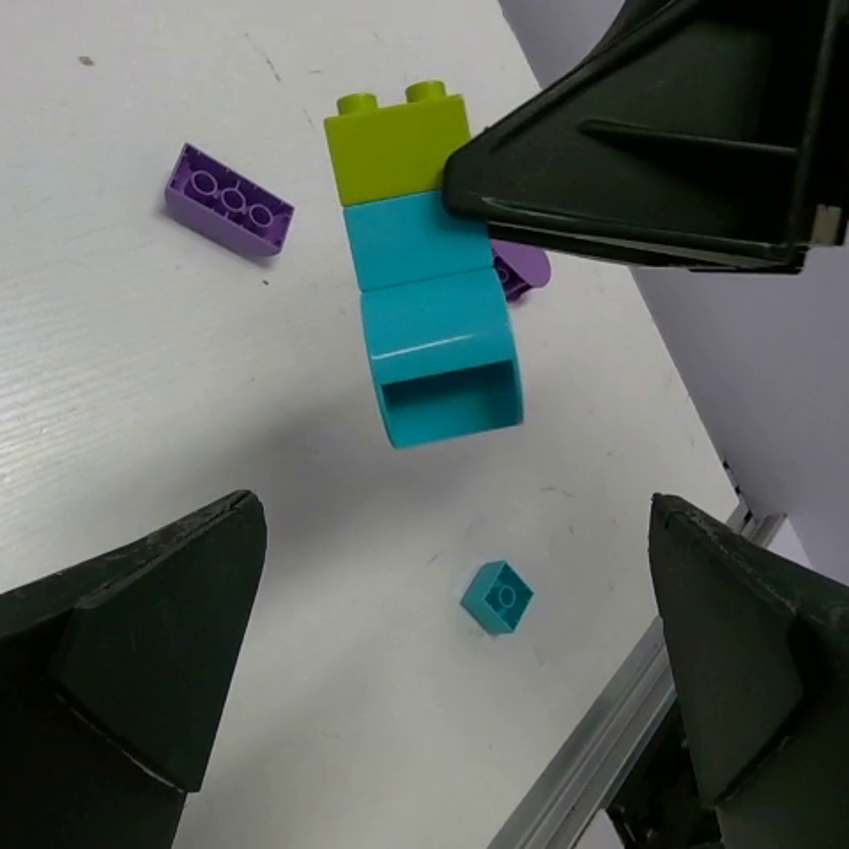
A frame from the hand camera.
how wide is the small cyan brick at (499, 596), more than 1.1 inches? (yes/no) yes
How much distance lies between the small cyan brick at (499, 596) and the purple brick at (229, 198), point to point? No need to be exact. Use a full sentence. The real-world distance between the small cyan brick at (499, 596) and the purple brick at (229, 198) is approximately 11 inches.
